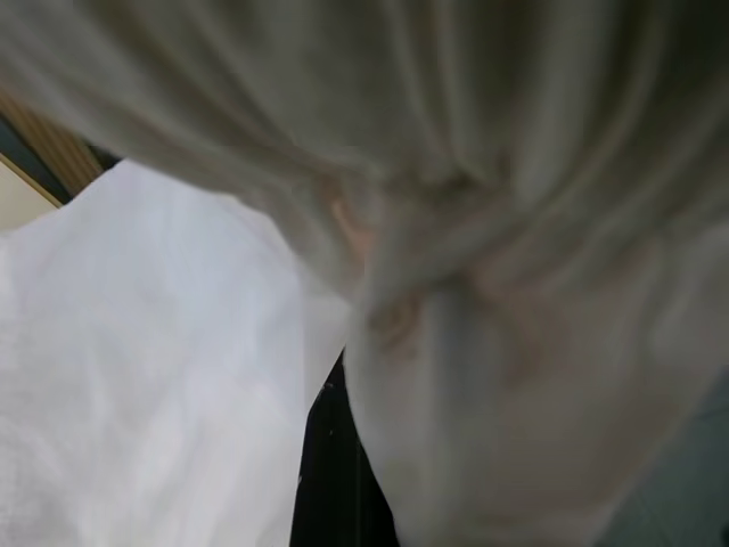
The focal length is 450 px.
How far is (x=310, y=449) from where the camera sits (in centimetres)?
7.2

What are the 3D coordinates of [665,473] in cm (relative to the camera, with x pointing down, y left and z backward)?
(4.8, -7.4, -10.7)

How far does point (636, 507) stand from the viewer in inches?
4.48

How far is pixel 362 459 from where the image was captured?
6.4 centimetres

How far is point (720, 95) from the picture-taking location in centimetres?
8.3

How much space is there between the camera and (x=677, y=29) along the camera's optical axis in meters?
0.076

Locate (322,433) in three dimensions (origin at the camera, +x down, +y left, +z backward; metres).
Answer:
(0.024, 0.006, -0.068)

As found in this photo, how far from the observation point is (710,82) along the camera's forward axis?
80 millimetres

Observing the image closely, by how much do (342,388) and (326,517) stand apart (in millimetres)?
20

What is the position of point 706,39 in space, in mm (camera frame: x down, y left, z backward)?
(-40, -59, -75)

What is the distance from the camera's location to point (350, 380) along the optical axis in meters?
0.074

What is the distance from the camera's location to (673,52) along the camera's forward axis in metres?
0.078

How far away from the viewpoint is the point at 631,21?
88 millimetres
